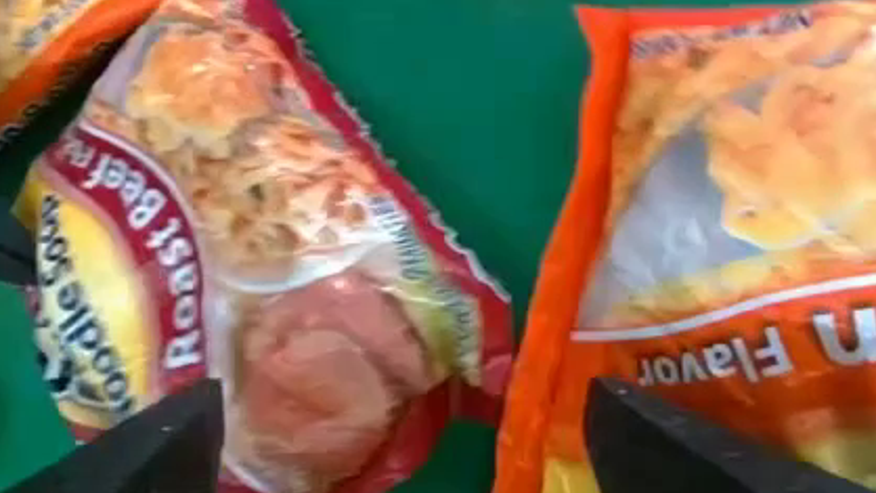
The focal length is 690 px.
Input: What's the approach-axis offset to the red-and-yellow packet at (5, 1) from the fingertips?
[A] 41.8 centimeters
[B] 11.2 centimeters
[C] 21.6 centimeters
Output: B
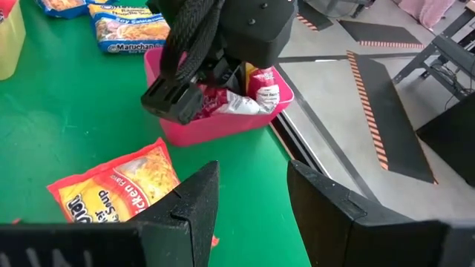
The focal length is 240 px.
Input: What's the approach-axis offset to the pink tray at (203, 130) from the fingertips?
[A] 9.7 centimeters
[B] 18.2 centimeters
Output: B
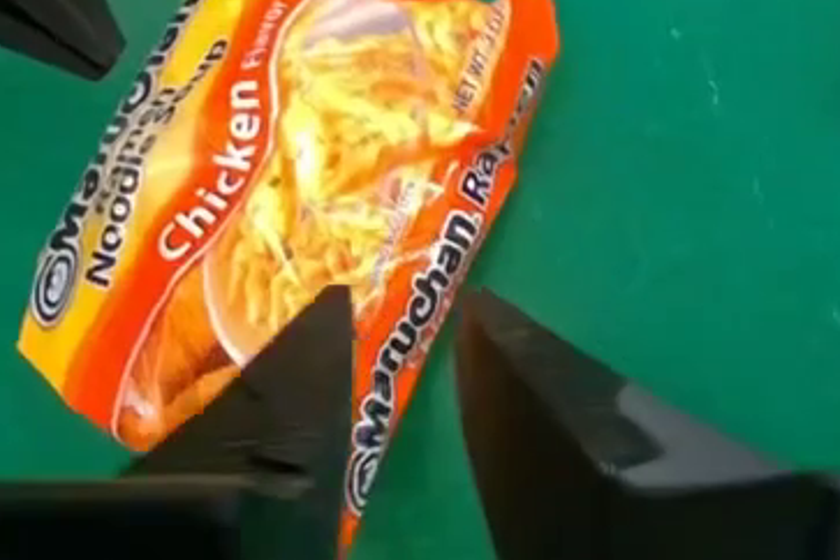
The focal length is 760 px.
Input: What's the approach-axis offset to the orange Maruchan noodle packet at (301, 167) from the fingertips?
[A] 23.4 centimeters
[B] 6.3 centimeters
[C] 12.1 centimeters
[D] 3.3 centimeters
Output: B
